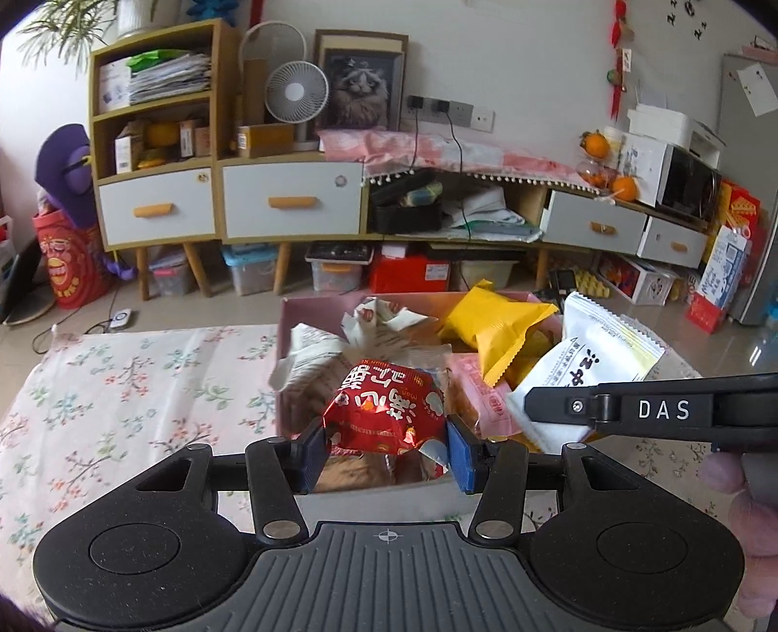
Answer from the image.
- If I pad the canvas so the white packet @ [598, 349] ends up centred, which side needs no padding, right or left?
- Left
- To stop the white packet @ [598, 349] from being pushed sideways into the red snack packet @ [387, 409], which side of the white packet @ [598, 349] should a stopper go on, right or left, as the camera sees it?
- Left
